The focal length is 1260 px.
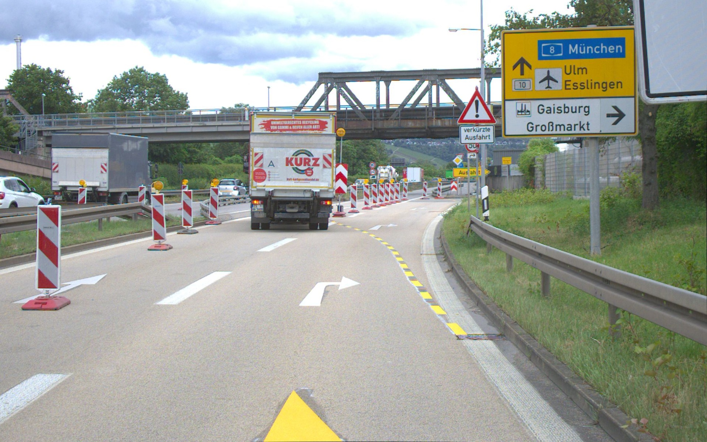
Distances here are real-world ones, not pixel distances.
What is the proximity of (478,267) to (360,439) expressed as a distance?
12369mm

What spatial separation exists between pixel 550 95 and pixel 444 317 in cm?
962

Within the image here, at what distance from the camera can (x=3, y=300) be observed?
53.9 ft

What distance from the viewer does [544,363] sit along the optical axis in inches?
431

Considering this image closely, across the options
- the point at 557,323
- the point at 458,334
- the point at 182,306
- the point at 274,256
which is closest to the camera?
the point at 557,323

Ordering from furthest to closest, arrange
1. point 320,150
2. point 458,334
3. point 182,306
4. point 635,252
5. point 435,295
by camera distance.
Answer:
point 320,150, point 635,252, point 435,295, point 182,306, point 458,334

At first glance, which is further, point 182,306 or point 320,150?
point 320,150

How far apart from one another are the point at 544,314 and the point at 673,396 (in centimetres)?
545

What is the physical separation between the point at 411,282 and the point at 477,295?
244 centimetres

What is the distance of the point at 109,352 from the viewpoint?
38.2ft

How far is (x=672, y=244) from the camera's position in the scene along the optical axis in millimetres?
22037

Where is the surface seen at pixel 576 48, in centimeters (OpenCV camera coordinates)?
(417, -308, 2332)

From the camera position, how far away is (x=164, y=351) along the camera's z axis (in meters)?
11.8

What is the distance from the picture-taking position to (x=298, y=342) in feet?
41.3

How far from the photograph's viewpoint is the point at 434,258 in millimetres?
25839

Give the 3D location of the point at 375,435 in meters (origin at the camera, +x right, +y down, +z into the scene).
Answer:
(0.15, 1.38, 7.98)

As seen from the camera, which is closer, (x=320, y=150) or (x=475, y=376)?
(x=475, y=376)

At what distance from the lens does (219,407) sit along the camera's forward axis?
8932 mm

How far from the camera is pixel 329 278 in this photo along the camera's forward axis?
2085 centimetres

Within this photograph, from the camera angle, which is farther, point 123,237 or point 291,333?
point 123,237

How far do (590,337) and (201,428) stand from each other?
14.4 feet

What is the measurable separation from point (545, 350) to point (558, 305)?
109 inches

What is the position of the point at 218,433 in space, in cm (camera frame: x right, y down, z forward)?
(-84, 137, 800)
